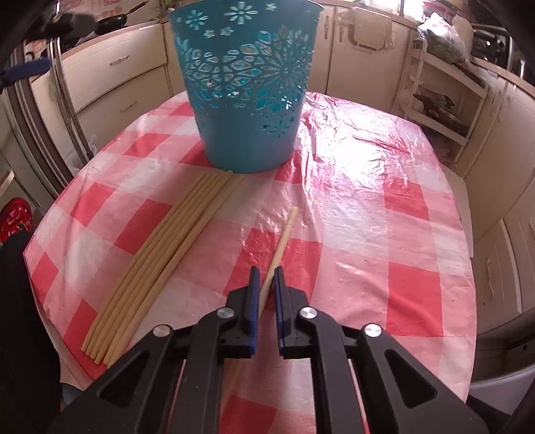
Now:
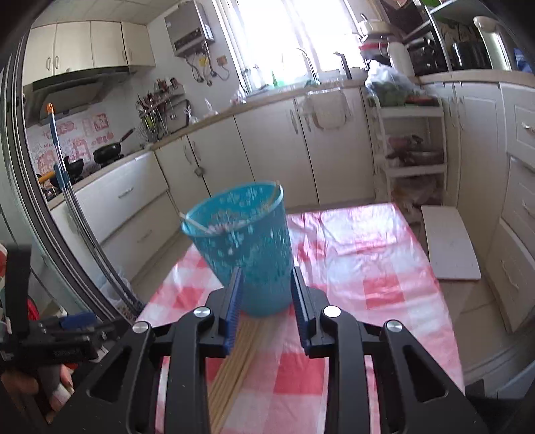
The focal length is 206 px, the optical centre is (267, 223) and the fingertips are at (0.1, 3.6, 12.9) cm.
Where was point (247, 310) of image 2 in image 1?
[215, 163]
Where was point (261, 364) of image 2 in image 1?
[215, 240]
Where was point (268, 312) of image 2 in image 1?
[244, 170]
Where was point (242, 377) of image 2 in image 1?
[180, 255]
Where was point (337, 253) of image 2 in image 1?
[351, 135]
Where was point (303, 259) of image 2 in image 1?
[307, 127]
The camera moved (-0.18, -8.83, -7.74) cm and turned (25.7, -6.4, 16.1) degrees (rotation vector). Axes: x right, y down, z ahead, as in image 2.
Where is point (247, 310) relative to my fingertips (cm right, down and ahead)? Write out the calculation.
Match in image 1: (215, 163)
Lens distortion: too large to triangulate
Estimated depth ~ 27.4 cm
Right of the camera ~ -2.8 cm
Down from the camera ~ 12.4 cm
From the fingertips = (right, down, depth) - fingertips = (-2.8, 12.4, 27.4) - (0.1, 3.6, 12.9) = (-2.9, 8.8, 14.5) cm
Between the fingers? no
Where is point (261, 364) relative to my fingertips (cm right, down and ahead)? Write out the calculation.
Match in image 1: (215, 240)
Lens distortion: too large to triangulate
Estimated depth ~ 20.7 cm
Right of the camera ~ -0.7 cm
Down from the camera ~ 17.0 cm
From the fingertips = (right, down, depth) - fingertips = (-0.7, 17.0, 20.7) - (0.1, 3.6, 12.9) = (-0.8, 13.4, 7.8) cm
Between the fingers? no
